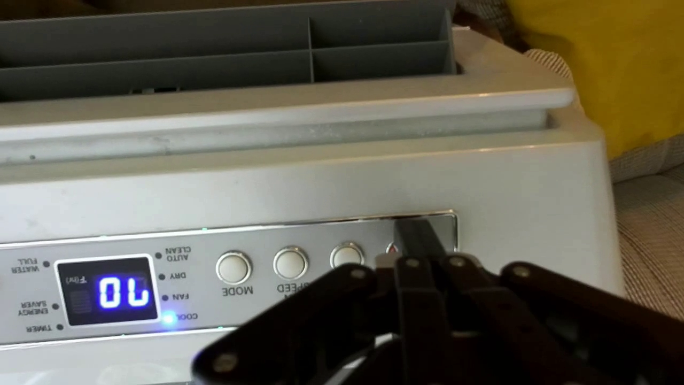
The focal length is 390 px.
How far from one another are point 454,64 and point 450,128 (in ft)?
0.184

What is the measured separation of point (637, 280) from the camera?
491 millimetres

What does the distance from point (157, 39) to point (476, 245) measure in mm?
209

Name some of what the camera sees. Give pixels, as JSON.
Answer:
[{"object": "red button", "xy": [393, 248]}]

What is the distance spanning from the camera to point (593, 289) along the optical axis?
0.368 ft

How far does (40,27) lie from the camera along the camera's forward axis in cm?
22.2

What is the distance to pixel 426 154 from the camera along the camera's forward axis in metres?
0.173

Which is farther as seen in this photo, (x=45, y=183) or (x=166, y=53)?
(x=166, y=53)

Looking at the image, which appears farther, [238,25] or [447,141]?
[238,25]

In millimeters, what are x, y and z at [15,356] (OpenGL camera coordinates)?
(-153, -75, -182)

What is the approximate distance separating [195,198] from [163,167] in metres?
0.020

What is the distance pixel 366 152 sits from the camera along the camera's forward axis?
0.577 ft

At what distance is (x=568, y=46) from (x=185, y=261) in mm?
451

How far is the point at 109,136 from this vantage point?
179 millimetres

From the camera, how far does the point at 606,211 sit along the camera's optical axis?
7.26 inches

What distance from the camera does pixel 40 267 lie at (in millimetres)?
175

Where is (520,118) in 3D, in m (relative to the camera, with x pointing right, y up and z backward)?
(0.084, 0.036, -0.186)
